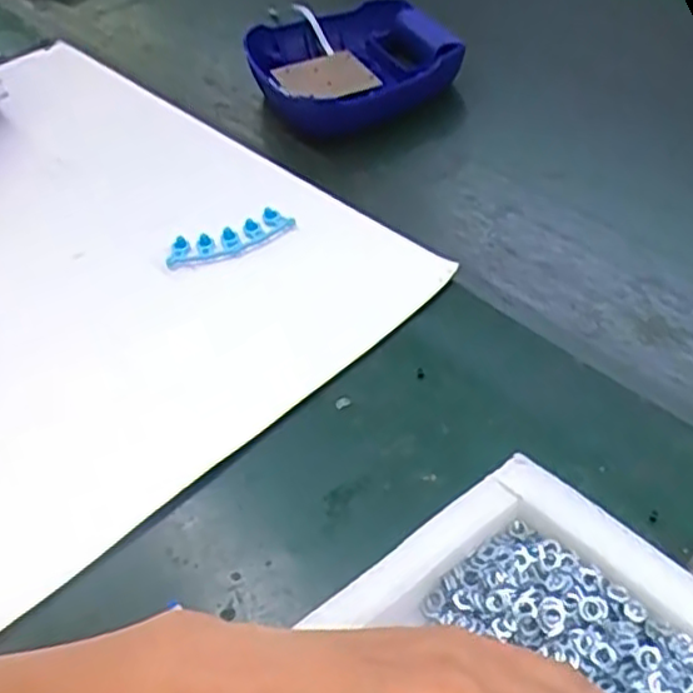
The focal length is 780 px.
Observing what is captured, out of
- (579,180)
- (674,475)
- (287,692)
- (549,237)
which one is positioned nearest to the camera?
(287,692)

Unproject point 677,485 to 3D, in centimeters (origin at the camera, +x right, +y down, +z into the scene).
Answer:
(17.5, 7.4, 40.5)

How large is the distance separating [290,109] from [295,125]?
14 millimetres

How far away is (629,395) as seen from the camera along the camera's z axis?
0.448 m

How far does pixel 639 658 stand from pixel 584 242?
0.316 metres

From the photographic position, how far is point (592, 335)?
1.608 ft

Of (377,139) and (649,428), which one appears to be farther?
(377,139)

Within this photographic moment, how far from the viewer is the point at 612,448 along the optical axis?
0.426m

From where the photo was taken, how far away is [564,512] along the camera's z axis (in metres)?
0.361

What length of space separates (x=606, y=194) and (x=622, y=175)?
29 millimetres

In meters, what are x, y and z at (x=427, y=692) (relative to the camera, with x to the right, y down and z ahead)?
(0.023, 0.100, 0.224)

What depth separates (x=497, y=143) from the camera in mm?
650

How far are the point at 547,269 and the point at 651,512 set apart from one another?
0.625 feet

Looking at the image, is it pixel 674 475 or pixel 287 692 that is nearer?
pixel 287 692

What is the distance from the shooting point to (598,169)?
2.022 ft

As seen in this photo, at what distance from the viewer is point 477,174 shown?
62.1 cm

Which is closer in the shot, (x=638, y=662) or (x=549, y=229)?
(x=638, y=662)

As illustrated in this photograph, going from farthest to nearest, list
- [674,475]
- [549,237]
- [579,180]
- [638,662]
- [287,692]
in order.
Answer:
[579,180]
[549,237]
[674,475]
[638,662]
[287,692]

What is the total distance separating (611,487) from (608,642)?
0.345ft

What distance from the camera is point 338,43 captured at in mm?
781

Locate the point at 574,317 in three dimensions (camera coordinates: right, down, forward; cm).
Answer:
(14.9, -1.9, 50.4)

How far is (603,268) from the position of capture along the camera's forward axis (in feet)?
1.756

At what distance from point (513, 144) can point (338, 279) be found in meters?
0.194
